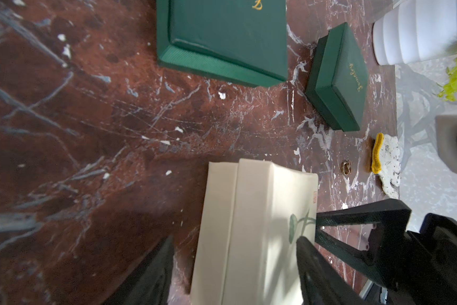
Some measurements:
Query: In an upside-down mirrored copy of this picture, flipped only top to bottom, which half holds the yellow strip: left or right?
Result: right
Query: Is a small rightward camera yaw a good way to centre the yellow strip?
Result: yes
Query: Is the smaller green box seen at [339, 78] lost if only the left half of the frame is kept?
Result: yes
